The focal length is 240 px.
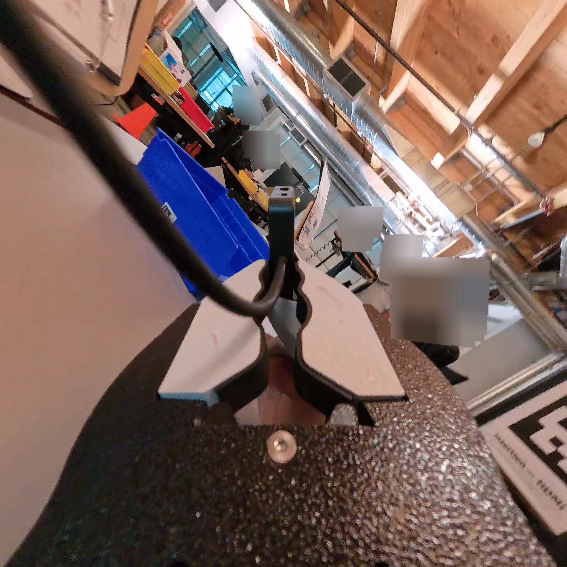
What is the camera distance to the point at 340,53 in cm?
387.8

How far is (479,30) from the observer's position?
2.331m

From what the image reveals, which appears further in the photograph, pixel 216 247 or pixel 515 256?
pixel 515 256

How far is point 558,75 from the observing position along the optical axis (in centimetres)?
207.5

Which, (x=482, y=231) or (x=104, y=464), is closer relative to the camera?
(x=104, y=464)

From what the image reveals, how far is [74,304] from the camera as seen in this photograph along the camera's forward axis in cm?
19.6

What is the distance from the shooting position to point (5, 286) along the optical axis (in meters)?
0.165

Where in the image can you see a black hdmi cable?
(89, 122)

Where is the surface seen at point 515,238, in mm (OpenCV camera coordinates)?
(3253, -631, 3331)

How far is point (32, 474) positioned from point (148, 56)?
207.2 cm

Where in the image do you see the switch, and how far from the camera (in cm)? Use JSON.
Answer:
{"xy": [280, 227], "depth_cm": 11.9}

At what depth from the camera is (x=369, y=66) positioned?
12.344ft

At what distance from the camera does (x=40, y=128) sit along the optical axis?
1.032ft

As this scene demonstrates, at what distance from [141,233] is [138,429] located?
355 mm

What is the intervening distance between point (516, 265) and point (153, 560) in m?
4.582

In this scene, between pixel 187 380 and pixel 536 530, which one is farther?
pixel 536 530

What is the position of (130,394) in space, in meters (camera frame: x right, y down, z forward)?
(-0.040, 0.029, 0.062)

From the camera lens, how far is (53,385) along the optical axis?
0.496ft

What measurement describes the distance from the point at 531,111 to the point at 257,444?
392.0 centimetres
